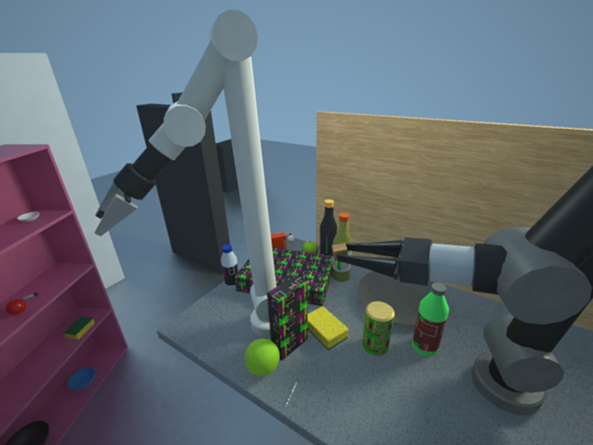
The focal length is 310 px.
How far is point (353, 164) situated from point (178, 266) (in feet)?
6.00

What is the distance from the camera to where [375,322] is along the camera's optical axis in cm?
71.2

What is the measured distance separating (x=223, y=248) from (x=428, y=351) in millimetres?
621

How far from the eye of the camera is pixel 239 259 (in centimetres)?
259.5

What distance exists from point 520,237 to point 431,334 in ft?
1.16

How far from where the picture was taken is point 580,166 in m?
0.91

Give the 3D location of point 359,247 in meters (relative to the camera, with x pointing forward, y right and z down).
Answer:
(0.594, 0.122, 0.048)

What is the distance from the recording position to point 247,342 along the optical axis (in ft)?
2.65

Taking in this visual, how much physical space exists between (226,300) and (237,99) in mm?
619

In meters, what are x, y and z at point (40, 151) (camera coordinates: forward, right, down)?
(1.274, -1.056, -0.292)

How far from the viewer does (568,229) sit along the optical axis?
422 millimetres

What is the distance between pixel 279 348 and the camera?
740 mm

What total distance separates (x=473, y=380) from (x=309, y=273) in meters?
0.49

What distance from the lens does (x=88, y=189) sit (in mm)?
2038

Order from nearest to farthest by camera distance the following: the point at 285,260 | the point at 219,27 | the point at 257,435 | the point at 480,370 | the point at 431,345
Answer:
the point at 219,27 < the point at 480,370 < the point at 431,345 < the point at 285,260 < the point at 257,435

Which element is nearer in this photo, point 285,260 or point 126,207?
point 126,207

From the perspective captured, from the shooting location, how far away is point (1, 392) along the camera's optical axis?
4.098ft

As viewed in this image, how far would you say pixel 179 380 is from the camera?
1616mm

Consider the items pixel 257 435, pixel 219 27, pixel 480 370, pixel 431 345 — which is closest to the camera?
pixel 219 27

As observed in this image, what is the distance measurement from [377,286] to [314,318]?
0.27 metres

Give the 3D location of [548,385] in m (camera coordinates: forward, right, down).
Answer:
(0.590, 0.481, 0.311)

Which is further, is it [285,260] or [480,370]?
[285,260]

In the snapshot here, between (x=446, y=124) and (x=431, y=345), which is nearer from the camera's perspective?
(x=431, y=345)
